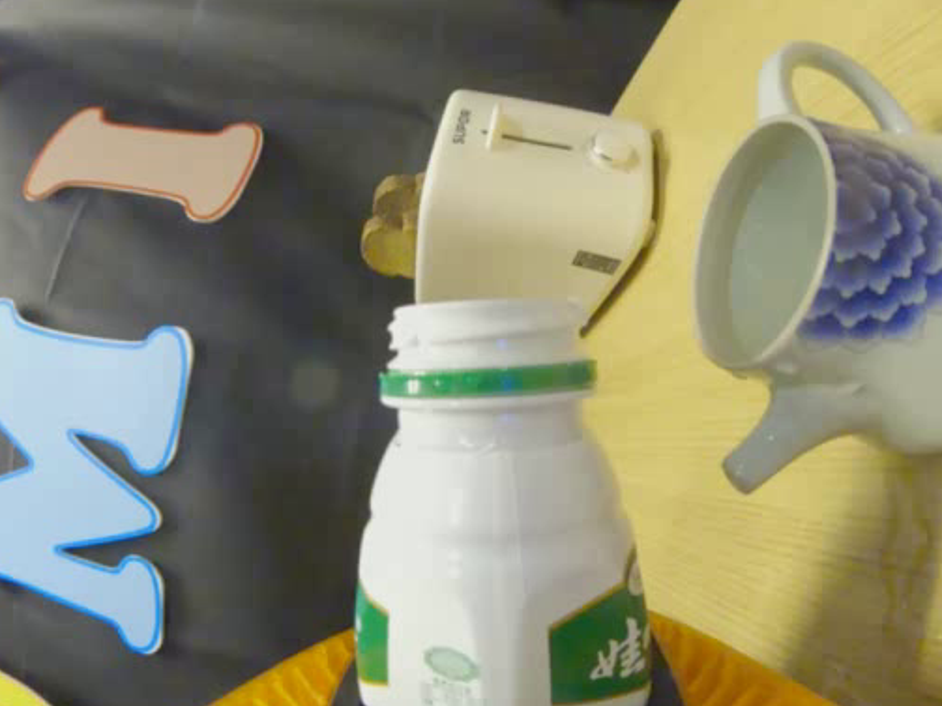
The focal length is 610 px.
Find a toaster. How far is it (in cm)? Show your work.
Location: (530, 195)
Edges: (417, 193), (654, 221)
Size in the image = √((654 - 417)² + (221 - 193)²) = 239 px
Physical size ≈ 16.4 cm
Distance = focal length × physical size / size in the image = 610 × 16.4 / 239 = 41.9 cm
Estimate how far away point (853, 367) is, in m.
0.102
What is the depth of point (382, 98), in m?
0.664
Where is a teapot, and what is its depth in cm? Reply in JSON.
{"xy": [886, 270], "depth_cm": 8.9}
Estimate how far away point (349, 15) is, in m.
0.658
